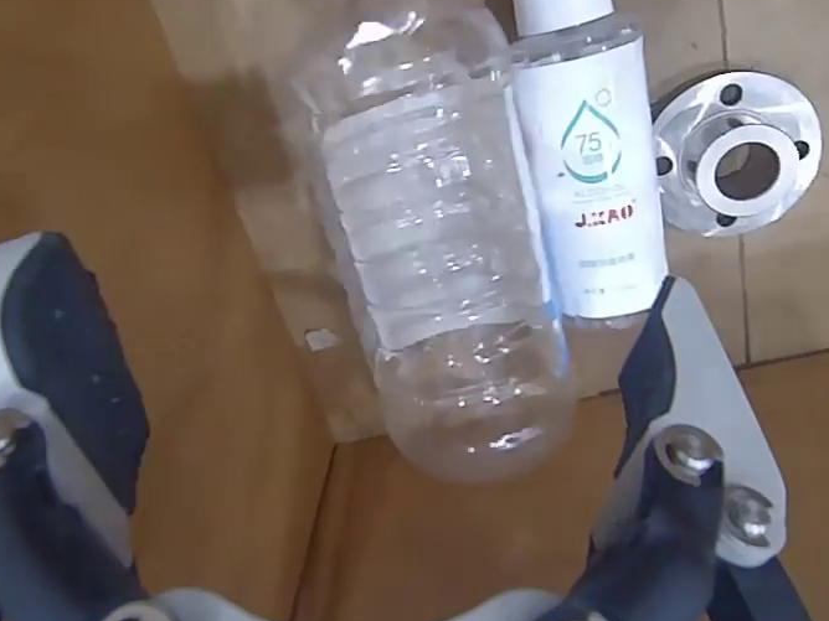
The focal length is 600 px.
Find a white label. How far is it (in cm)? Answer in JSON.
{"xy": [585, 110], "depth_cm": 16.6}
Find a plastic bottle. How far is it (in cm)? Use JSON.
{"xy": [397, 97], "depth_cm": 15.3}
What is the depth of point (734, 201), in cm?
19.3
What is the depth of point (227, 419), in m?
0.199
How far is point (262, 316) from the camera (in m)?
0.236
